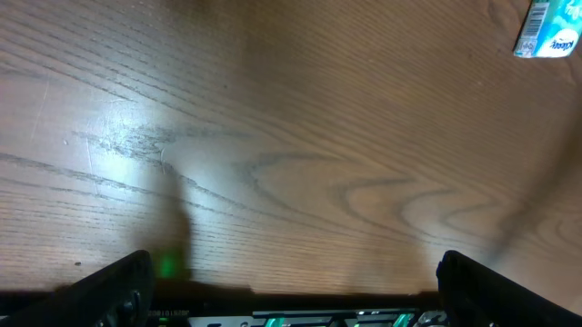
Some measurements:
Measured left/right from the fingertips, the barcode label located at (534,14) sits 24.4 centimetres to the right.
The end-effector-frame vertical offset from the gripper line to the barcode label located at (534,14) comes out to 7.9 centimetres up.
